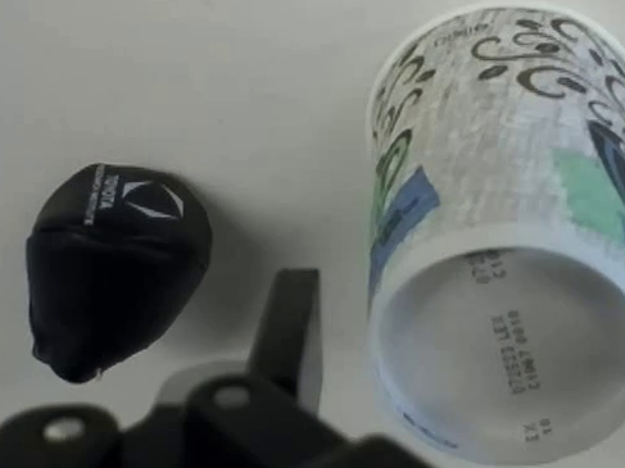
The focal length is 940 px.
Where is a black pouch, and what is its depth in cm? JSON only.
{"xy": [118, 266], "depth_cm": 27.3}
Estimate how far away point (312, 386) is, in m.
0.144
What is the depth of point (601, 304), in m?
0.188
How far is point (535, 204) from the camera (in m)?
0.194
